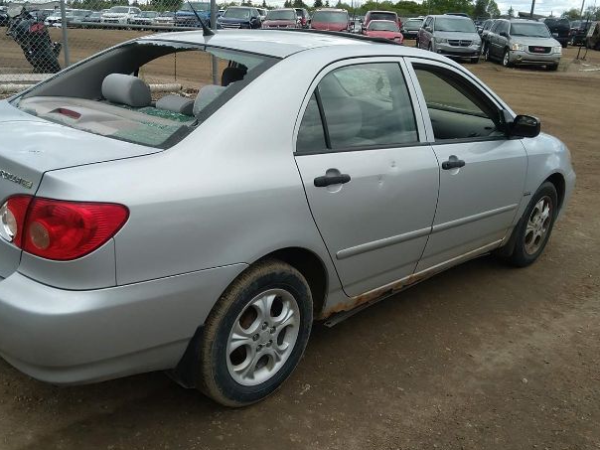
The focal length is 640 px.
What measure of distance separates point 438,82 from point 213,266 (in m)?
2.22

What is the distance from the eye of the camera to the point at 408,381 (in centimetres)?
333

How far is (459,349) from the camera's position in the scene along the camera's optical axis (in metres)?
3.73

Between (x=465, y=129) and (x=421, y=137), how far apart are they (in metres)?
0.80

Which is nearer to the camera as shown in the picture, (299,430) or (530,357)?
(299,430)

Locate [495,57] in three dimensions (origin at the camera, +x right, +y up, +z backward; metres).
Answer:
(7.41, 6.39, -24.95)

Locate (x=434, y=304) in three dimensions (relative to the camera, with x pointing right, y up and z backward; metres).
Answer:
(0.89, -0.53, -4.29)

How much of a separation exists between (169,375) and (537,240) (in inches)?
132

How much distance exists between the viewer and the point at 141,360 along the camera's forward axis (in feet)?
8.07

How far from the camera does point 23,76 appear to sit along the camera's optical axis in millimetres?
11089

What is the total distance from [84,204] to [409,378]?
197cm

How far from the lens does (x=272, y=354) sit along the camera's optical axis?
2.99 m

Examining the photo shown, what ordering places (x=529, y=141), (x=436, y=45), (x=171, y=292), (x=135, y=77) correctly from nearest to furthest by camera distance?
(x=171, y=292), (x=135, y=77), (x=529, y=141), (x=436, y=45)

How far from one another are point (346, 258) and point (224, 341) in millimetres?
809

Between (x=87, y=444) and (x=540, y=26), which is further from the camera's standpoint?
(x=540, y=26)

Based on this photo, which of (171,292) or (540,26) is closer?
(171,292)

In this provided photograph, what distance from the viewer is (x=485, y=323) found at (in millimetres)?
4074

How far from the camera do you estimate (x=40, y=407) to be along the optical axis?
112 inches

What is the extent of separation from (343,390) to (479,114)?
217 cm

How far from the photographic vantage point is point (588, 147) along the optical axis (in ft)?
32.8

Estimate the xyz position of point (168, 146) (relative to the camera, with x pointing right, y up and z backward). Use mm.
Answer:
(-530, 316, -2557)

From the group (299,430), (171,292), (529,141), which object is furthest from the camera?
(529,141)

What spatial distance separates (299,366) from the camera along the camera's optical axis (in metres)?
3.39
